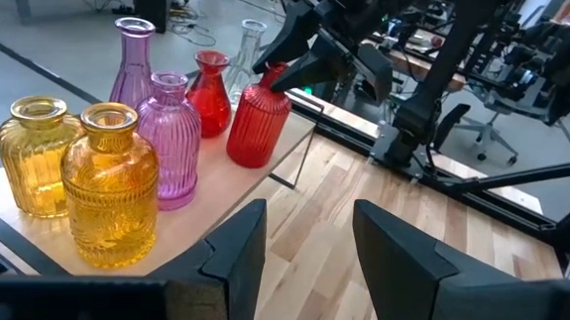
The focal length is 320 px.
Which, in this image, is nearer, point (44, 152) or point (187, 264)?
point (187, 264)

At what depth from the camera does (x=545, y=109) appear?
2704mm

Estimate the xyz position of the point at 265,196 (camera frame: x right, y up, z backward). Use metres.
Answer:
(-0.035, -0.066, -0.578)

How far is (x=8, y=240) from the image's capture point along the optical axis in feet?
0.806

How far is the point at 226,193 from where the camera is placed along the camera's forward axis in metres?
0.357

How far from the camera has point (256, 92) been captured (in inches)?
13.84

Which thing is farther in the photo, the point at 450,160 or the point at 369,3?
the point at 450,160

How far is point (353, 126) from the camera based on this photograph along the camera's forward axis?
2.799ft

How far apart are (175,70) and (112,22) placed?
1.126 m

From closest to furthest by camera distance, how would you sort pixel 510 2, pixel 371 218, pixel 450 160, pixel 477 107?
pixel 371 218, pixel 510 2, pixel 450 160, pixel 477 107

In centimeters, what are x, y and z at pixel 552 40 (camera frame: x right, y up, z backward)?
(203.6, 91.2, -240.7)

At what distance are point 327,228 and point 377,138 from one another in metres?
0.353

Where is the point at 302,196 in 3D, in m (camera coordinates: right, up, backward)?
(0.034, -0.069, -0.603)

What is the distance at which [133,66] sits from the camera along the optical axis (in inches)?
11.90

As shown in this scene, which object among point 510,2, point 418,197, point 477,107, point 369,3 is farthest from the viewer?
point 477,107

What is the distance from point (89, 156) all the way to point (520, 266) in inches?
28.36

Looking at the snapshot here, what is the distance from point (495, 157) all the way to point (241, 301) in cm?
344.8

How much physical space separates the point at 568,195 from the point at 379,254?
316.5 centimetres

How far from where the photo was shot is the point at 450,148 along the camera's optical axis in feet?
9.321

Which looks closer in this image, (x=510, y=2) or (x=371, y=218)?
(x=371, y=218)

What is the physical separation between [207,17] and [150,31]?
4.259 meters

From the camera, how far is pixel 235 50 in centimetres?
346.4

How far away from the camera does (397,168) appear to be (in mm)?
734
